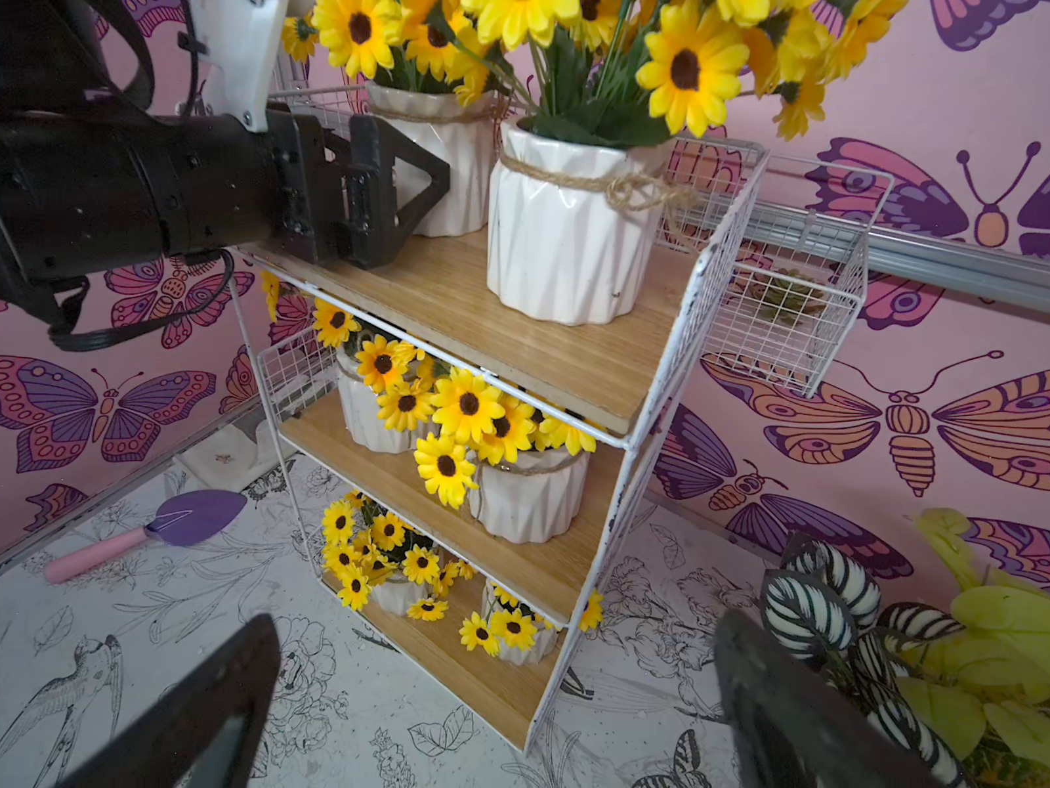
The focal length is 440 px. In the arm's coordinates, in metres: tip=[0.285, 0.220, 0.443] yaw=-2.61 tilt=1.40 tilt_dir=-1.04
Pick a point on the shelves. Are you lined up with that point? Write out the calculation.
Shelves: at (531, 341)
Spot straight below the gripper: below the picture
Gap right in the picture ~ 0.016 m
Gap up in the picture ~ 0.143 m
Picture right, in the arm's axes = (cos(yaw), sin(yaw)) = (cos(-2.61), sin(-2.61)) = (-0.862, -0.507)
Picture up, in the arm's axes = (-sin(yaw), cos(yaw)) = (0.507, -0.862)
Move = gap right * picture right + gap up * picture up = 0.016 * (-0.862, -0.507) + 0.143 * (0.507, -0.862) = (0.059, -0.131) m
Goal = tip + move = (0.285, 0.220) + (0.059, -0.131) = (0.344, 0.089) m
Distance to move = sqrt(0.059**2 + (-0.131)**2) = 0.144 m
Lined up (within 0.02 m)? 0.144 >= 0.02, so no
